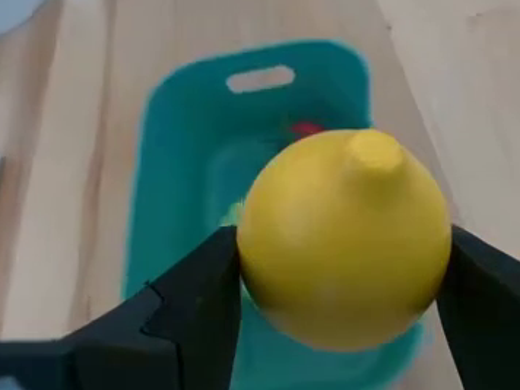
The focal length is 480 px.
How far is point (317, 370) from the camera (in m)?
0.198
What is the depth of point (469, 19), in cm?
29.1
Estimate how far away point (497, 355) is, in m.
0.076
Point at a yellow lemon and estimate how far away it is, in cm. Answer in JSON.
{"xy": [343, 238], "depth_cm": 8.1}
